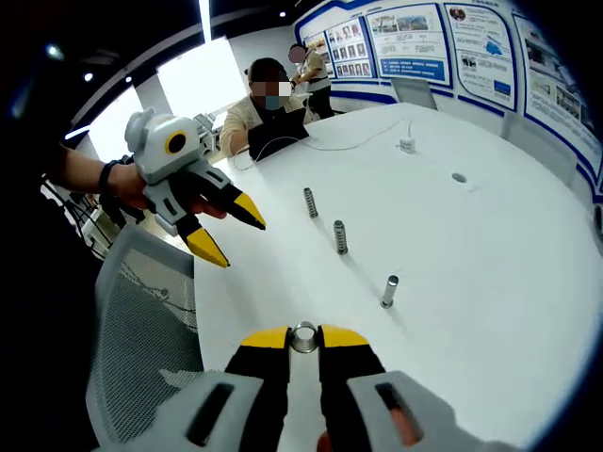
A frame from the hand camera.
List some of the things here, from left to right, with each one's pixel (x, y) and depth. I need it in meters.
1. black laptop: [266, 139]; 0.610 m
2. metal pin: [308, 195]; 0.328 m
3. metal pin: [338, 226]; 0.253 m
4. metal pin: [386, 300]; 0.207 m
5. white power adapter: [407, 144]; 0.431 m
6. gray mesh chair: [416, 91]; 1.107 m

